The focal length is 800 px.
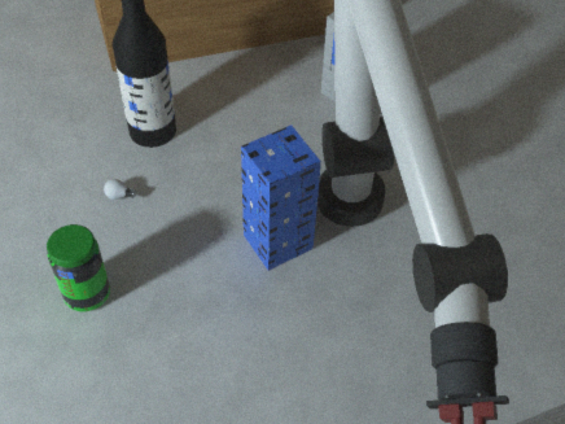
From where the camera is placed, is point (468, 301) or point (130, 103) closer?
point (468, 301)

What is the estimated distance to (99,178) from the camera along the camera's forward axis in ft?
4.107

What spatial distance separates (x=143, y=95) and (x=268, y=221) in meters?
0.298

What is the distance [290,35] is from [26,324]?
684 mm

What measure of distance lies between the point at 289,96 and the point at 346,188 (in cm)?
27.0

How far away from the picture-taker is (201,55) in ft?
4.653

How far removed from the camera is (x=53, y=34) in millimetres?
1446

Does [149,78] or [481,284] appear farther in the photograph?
[149,78]

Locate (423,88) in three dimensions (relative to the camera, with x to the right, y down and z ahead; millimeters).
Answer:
(165, -144, 934)

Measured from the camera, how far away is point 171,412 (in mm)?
1027

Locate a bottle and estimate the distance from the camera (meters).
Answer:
(143, 68), 1.156 meters

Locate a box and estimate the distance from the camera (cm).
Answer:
(279, 196), 102.9 cm

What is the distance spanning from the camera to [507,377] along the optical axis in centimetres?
106.3

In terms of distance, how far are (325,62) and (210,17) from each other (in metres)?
0.214

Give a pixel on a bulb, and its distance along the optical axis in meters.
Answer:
(118, 189), 1.207 meters

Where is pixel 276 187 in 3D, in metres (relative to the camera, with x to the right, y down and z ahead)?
(-0.007, -0.031, 1.010)

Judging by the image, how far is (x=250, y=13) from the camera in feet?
4.518

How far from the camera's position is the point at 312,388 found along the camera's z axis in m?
1.050

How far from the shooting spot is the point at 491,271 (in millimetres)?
882

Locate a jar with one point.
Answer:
(78, 267)
